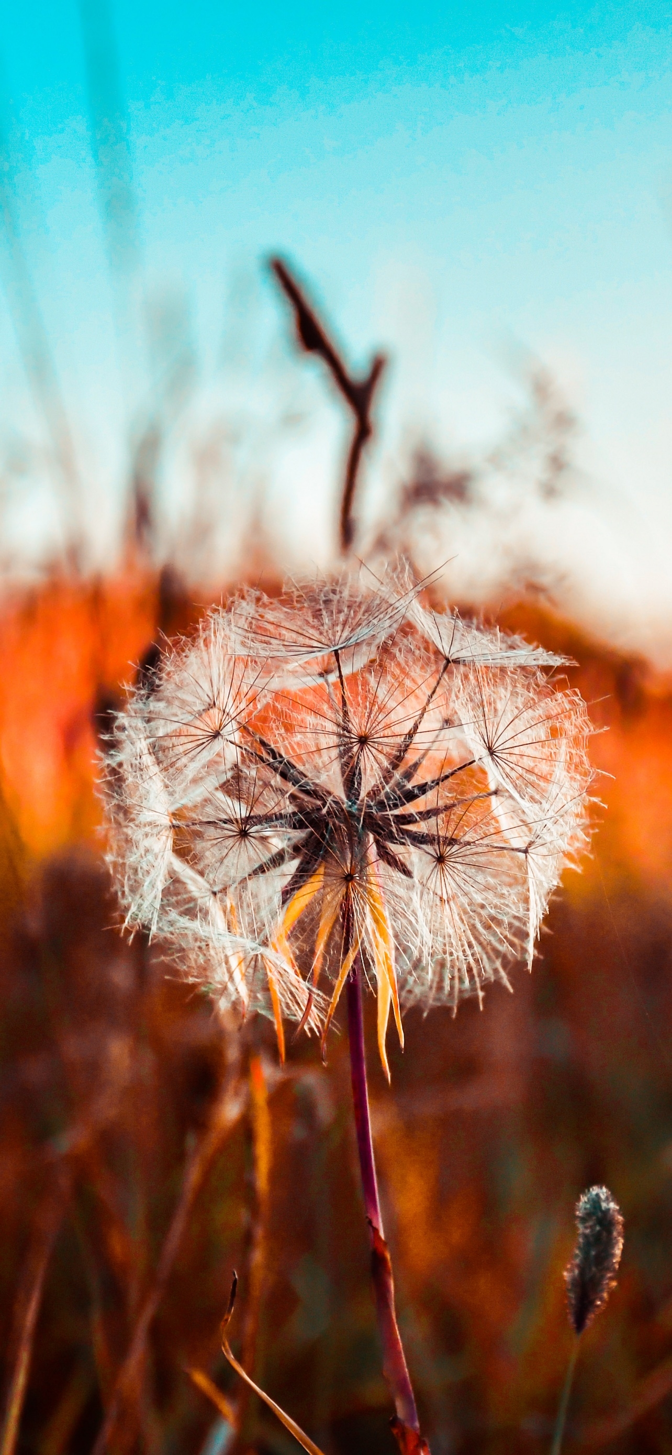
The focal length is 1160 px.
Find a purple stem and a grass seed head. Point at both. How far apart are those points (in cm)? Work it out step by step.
Purple stem: pixel (374, 1218), depth ≈ 16.2 cm
Grass seed head: pixel (594, 1256), depth ≈ 17.7 cm
Offset in the image plane ≈ 3.6 cm
Depth offset = 17.7 - 16.2 = 1.5 cm
Straight-line distance = √(offset in the image plane² + depth offset²) = √(3.6² + 1.5²) = 3.9 cm
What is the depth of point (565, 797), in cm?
22.7
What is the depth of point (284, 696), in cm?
23.6
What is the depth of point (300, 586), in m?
0.24
